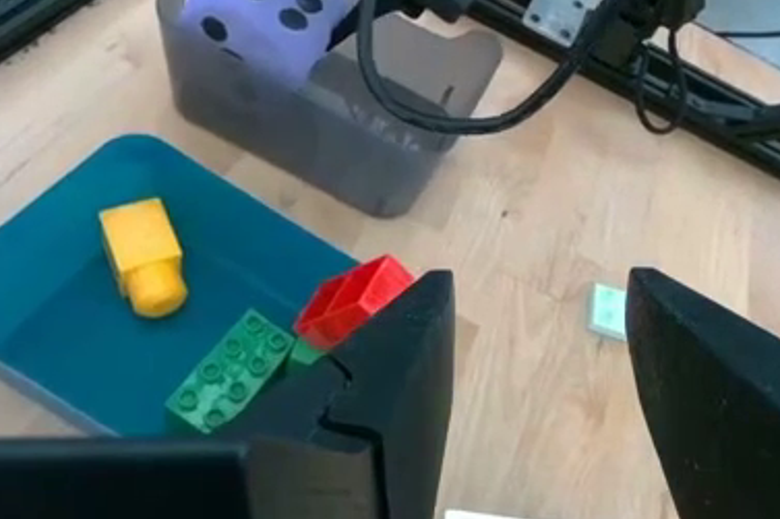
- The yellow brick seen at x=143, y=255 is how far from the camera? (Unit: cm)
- Depth: 34.2 cm.
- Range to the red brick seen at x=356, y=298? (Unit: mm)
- Its depth is about 306 mm.
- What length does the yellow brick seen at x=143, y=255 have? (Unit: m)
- Around 0.062 m, longest side.
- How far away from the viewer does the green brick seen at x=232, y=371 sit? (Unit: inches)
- Around 13.2 in.
